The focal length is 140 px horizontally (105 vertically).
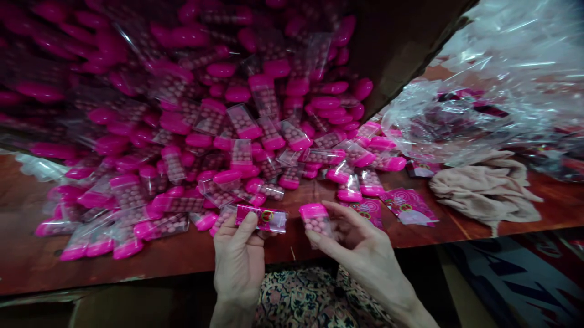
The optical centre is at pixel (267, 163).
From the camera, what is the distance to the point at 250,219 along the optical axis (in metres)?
0.181

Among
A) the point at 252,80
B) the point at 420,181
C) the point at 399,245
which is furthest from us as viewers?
the point at 420,181

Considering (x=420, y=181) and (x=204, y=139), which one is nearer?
(x=204, y=139)

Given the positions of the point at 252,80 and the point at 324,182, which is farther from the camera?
the point at 324,182

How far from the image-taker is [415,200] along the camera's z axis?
25.1 cm

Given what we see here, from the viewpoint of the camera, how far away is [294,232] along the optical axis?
0.241 m

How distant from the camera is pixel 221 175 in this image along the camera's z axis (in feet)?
0.660

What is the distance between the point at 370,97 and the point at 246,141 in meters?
0.209

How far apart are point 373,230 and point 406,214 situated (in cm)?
13.8

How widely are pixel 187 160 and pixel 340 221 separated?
0.262 meters

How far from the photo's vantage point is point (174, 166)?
215 millimetres

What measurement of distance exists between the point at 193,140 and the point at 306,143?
17.6 centimetres

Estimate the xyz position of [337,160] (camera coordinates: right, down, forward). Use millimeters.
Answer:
(125, -6, 257)

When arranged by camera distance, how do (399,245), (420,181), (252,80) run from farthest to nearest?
(420,181) > (399,245) > (252,80)

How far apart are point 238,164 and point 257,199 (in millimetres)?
91

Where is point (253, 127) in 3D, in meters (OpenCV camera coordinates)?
(-0.022, -0.073, 0.222)

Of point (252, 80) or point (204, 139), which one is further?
point (204, 139)

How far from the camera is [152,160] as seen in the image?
230 millimetres

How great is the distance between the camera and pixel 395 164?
0.247 m

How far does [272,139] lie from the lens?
232mm

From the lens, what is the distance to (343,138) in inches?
10.42

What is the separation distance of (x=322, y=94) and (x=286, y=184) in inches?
7.94

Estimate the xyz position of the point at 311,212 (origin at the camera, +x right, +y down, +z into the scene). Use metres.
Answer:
(0.063, 0.095, 0.207)
